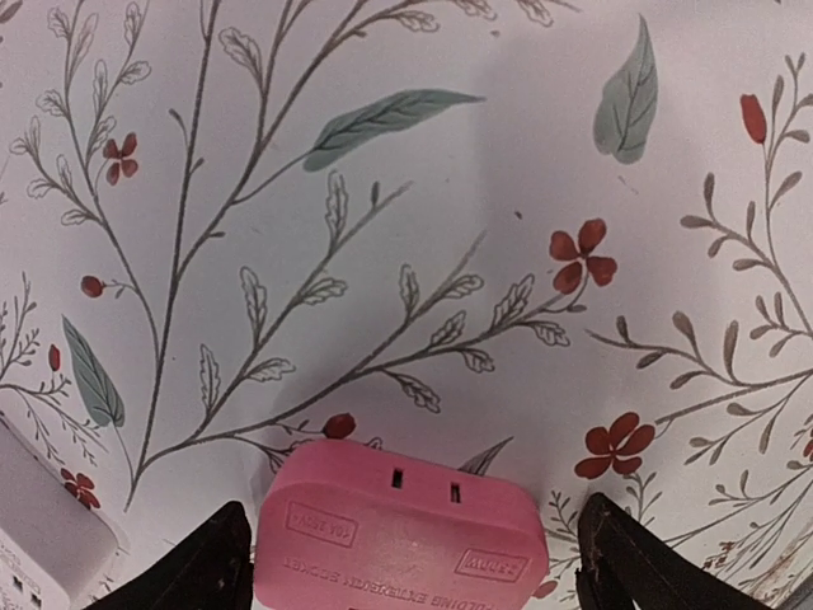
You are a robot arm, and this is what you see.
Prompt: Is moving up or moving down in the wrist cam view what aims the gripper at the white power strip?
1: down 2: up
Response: 1

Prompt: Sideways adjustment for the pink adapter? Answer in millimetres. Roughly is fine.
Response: 9 mm to the left.

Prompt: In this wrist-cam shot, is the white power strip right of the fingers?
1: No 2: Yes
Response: 1

